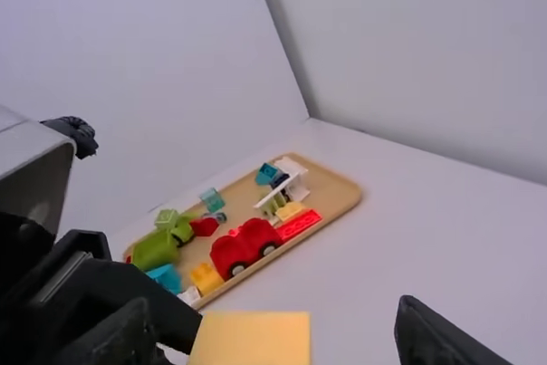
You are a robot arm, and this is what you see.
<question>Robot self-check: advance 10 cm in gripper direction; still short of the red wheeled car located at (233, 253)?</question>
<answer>yes</answer>
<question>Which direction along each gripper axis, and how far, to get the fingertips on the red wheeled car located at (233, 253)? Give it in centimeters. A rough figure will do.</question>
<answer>Using the gripper's own axes, the move from the fingertips to the red wheeled car located at (233, 253) is 5 cm left, 22 cm down and 33 cm forward.</answer>
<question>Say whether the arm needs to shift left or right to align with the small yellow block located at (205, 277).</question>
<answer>For alignment with the small yellow block located at (205, 277), the direction of travel is left.</answer>
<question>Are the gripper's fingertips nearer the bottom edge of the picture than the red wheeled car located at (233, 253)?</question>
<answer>Yes.</answer>
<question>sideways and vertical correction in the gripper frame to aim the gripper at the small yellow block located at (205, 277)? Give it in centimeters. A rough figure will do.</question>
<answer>The sideways and vertical offset from the gripper's axis to the small yellow block located at (205, 277) is 9 cm left and 24 cm down.</answer>
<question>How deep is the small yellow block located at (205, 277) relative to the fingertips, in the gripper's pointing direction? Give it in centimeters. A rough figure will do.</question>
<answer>The axial distance from the jaws to the small yellow block located at (205, 277) is 30 cm.</answer>
